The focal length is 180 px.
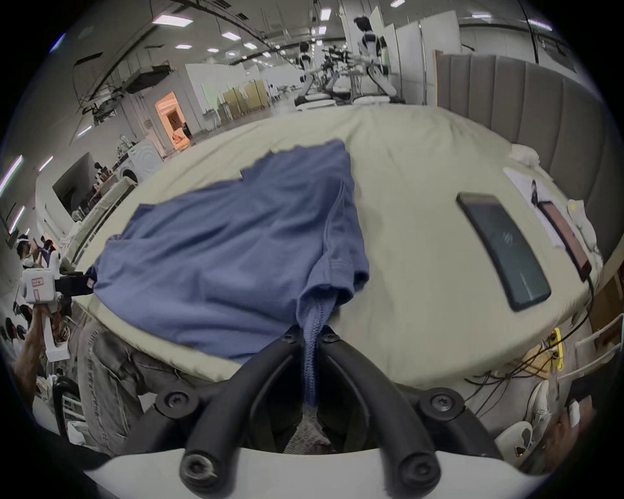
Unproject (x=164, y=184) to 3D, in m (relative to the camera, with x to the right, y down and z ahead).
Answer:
(-0.543, -0.240, 0.508)

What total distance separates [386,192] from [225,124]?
303.83 inches

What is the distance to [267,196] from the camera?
0.228 metres

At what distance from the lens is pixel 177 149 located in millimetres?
5066

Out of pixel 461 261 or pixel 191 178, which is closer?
pixel 461 261

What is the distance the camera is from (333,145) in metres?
0.314

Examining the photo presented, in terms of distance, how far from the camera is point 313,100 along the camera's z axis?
2.764 metres

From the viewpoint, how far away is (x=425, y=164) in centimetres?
25.3

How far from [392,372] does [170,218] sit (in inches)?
15.52

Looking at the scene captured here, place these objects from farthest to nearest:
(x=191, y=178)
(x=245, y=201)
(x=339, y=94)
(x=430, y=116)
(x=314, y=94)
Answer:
(x=339, y=94) → (x=314, y=94) → (x=430, y=116) → (x=191, y=178) → (x=245, y=201)

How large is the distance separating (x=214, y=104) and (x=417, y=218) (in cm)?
824.5

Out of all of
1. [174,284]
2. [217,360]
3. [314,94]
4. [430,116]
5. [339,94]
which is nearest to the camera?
[217,360]

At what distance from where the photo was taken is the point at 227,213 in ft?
0.742

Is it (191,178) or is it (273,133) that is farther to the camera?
(273,133)

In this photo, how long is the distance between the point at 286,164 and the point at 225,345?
0.288 m

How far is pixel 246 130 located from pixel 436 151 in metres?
0.824

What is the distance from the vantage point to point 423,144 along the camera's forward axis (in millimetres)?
309

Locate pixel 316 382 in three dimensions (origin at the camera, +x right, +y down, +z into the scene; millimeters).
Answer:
(2, 69, 79)

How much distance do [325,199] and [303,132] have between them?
400 millimetres

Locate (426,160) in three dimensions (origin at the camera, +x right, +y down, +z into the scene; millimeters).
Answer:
(202, -157, 261)

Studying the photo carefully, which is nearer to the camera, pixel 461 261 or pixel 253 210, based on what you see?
pixel 461 261

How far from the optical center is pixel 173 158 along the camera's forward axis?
92.6cm

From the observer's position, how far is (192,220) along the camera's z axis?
0.834 feet
